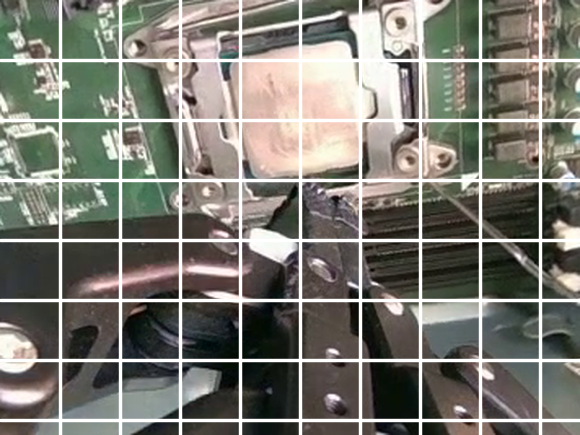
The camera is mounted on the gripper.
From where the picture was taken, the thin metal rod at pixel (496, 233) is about 9 in away.
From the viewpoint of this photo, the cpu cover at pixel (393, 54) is 8 in away.
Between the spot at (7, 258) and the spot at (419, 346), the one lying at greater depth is the spot at (419, 346).
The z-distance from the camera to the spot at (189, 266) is 4 in.
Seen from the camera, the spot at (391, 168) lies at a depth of 9 in.
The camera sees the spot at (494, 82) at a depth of 8 in.
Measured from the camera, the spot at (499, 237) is 9 in away.
